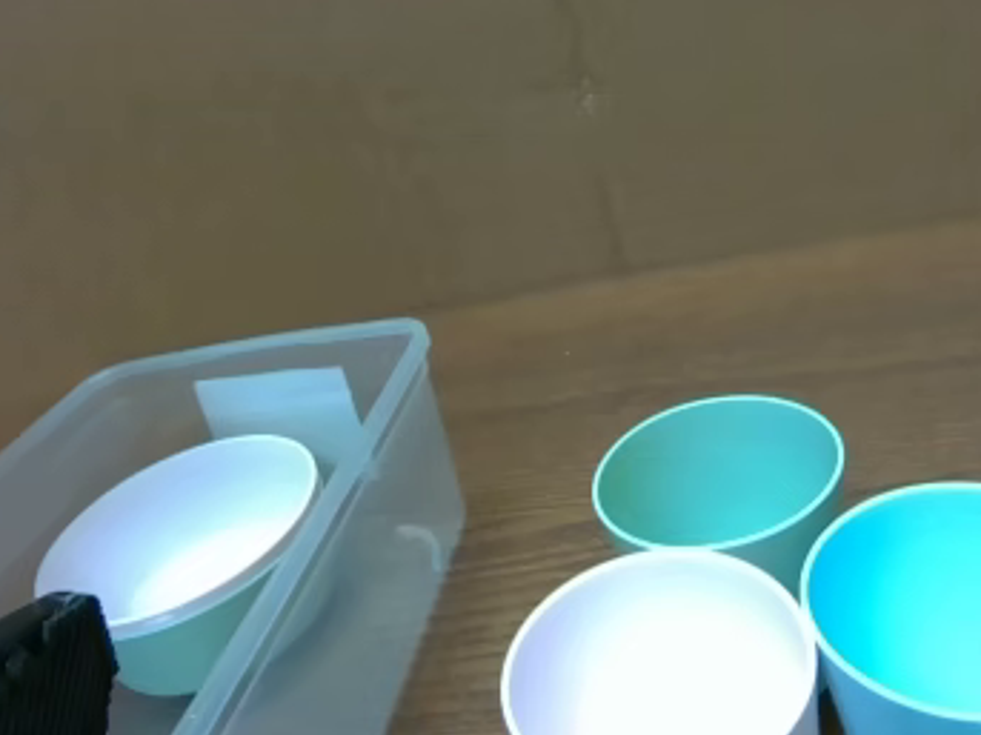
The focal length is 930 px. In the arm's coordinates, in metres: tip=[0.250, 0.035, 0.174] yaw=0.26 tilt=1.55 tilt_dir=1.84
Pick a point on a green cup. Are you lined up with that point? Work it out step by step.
Green cup: pixel (722, 473)
Going straight down, the gripper lands: below the image
Offset right in the image ≈ 0.030 m
Offset up in the image ≈ 0.198 m
Image right, in the arm's axes = (cos(yaw), sin(yaw)) = (cos(0.26), sin(0.26)) = (0.966, 0.257)
Image up, in the arm's axes = (-sin(yaw), cos(yaw)) = (-0.257, 0.966)
Move = offset right * image right + offset up * image up = 0.030 * (0.966, 0.257) + 0.198 * (-0.257, 0.966) = (-0.022, 0.199) m
Goal = tip + move = (0.250, 0.035) + (-0.022, 0.199) = (0.228, 0.234) m
Distance to move = sqrt((-0.022)^2 + 0.199^2) = 0.200 m
Lined up (within 0.02 m)? 0.200 >= 0.02, so no
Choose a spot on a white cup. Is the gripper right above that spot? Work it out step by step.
White cup: pixel (664, 656)
Going straight down, the gripper lands: below the image
Offset right in the image ≈ 0.002 m
Offset up in the image ≈ 0.105 m
Image right, in the arm's axes = (cos(yaw), sin(yaw)) = (cos(0.26), sin(0.26)) = (0.966, 0.257)
Image up, in the arm's axes = (-sin(yaw), cos(yaw)) = (-0.257, 0.966)
Move = offset right * image right + offset up * image up = 0.002 * (0.966, 0.257) + 0.105 * (-0.257, 0.966) = (-0.025, 0.102) m
Goal = tip + move = (0.250, 0.035) + (-0.025, 0.102) = (0.225, 0.137) m
Distance to move = sqrt((-0.025)^2 + 0.102^2) = 0.105 m
Lined up (within 0.02 m)? 0.105 >= 0.02, so no
